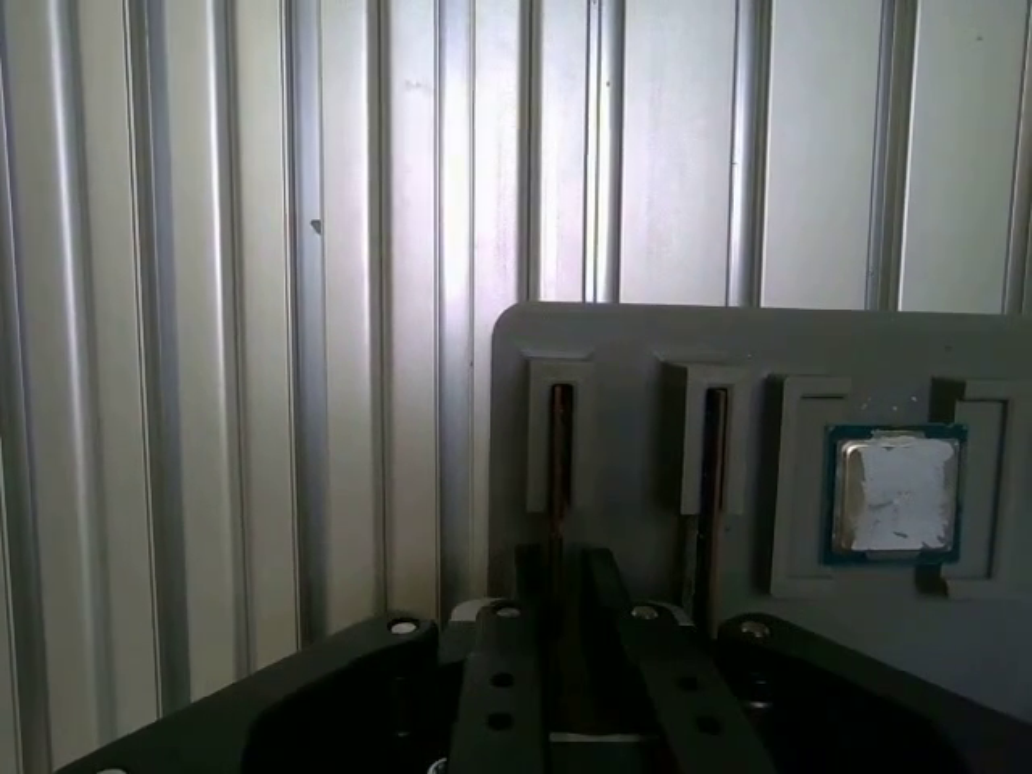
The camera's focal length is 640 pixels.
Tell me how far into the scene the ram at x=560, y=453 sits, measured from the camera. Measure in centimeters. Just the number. 14.6
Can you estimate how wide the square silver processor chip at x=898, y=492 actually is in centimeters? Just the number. 3.2
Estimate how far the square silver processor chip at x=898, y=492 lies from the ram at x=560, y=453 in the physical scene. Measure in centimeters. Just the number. 8.9
